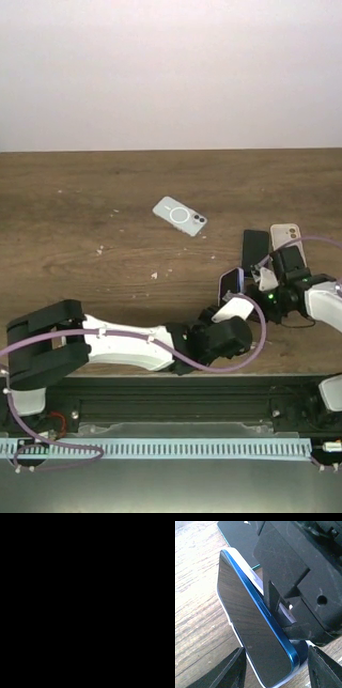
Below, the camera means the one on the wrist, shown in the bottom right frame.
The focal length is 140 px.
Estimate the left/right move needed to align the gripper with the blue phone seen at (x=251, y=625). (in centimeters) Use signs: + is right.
-2.4
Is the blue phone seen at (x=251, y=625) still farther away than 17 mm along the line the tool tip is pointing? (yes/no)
yes
